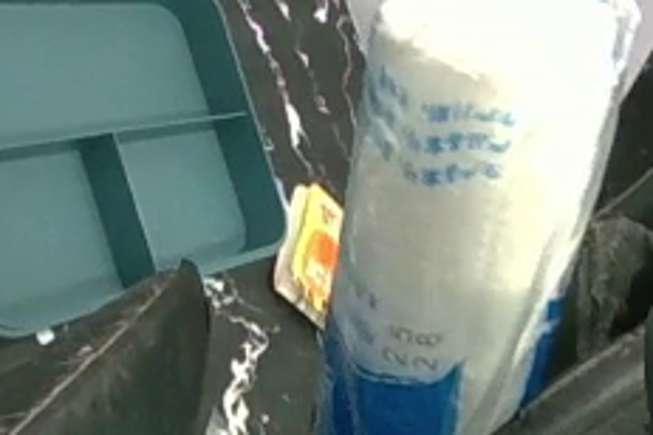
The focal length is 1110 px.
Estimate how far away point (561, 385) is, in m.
0.157
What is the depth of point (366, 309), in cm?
13.6
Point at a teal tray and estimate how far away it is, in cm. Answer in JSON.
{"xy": [72, 145], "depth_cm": 53.0}
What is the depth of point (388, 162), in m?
0.125
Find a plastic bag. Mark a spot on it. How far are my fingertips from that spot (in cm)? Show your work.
Where the fingertips would meet: pixel (418, 301), depth ≈ 14.9 cm
Plastic bag: pixel (498, 46), depth ≈ 11.6 cm
Forward = object depth - fingertip depth = 11.6 - 14.9 = -3.3 cm
Right of the fingertips ≈ 0.9 cm
Down from the fingertips ≈ -3.1 cm
Distance = √(forward² + right² + down²) = √((-3.3)² + 0.9² + (-3.1)²) = 4.6 cm
